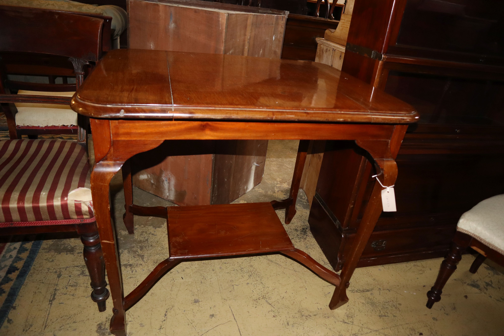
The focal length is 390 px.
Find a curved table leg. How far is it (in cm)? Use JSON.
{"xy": [373, 205], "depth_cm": 123.1}
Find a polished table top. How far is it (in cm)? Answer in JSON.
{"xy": [230, 89], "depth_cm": 103.1}
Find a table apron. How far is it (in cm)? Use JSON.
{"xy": [245, 130], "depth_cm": 100.6}
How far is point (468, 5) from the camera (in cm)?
135.5
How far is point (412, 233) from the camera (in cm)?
166.0
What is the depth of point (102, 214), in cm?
102.7
